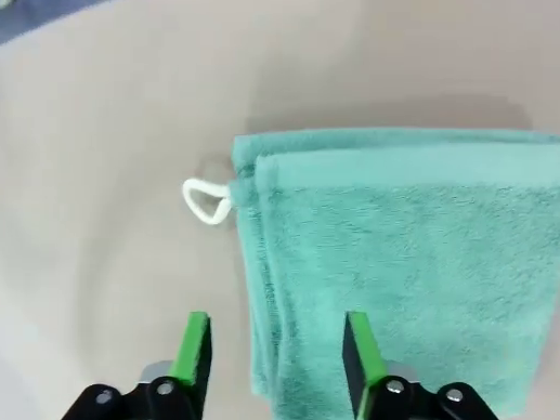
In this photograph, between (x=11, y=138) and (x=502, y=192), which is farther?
(x=11, y=138)

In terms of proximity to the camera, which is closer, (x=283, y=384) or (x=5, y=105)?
(x=283, y=384)

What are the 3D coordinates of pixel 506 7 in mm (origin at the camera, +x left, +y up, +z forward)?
(-115, 104, 157)

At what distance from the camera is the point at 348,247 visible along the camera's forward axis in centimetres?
18.9

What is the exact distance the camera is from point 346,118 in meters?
0.195

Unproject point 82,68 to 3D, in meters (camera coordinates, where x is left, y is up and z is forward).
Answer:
(0.127, 0.093, 0.222)

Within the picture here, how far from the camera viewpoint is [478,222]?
0.167 meters

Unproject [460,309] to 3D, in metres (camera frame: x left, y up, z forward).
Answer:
(-0.095, -0.051, 0.186)

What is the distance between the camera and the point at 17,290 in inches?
11.86

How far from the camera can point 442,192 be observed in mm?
166

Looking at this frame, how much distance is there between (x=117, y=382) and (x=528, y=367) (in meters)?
0.315

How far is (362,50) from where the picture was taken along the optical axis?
0.183 meters

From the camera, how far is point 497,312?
7.13 inches

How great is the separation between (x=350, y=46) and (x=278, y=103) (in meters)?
0.048

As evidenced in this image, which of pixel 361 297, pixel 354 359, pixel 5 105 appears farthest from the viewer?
pixel 5 105

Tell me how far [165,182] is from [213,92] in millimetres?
62

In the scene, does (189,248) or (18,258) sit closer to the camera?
(189,248)

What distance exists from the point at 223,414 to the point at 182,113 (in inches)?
8.80

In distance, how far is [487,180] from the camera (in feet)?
0.520

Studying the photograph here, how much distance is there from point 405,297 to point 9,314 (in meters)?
0.363

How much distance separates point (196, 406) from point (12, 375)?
1.341ft

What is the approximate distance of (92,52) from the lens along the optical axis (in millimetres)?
217

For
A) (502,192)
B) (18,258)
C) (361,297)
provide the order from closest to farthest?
(502,192)
(361,297)
(18,258)
